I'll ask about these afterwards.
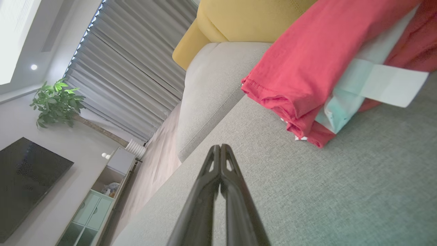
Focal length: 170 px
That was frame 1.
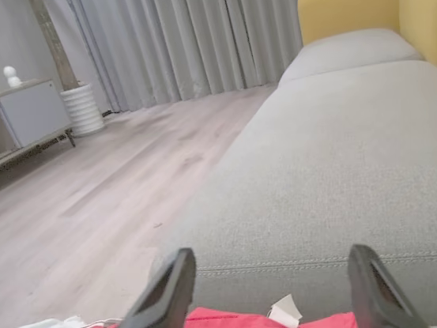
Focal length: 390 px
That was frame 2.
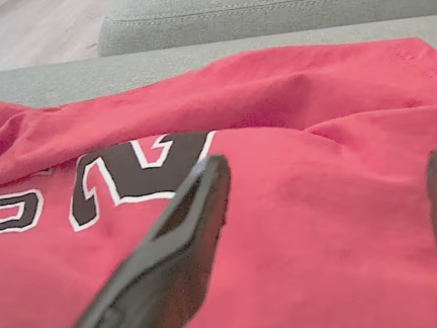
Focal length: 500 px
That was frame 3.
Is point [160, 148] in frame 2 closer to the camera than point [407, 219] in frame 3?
no
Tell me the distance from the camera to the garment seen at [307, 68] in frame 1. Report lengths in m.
0.150 meters
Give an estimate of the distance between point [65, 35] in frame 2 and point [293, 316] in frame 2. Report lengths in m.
3.754 meters
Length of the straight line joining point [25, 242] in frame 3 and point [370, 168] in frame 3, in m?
0.129 meters
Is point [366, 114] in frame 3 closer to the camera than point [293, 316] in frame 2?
yes
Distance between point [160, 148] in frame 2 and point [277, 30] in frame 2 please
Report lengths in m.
1.575 meters
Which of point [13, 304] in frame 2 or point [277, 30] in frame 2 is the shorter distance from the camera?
point [13, 304] in frame 2
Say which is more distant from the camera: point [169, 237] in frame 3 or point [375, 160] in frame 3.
point [375, 160] in frame 3
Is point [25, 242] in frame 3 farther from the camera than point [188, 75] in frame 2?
no
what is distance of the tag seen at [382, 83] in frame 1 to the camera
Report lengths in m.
0.119 meters
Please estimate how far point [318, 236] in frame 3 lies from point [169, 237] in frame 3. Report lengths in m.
0.073 meters
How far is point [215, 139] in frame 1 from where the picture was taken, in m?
0.345 meters
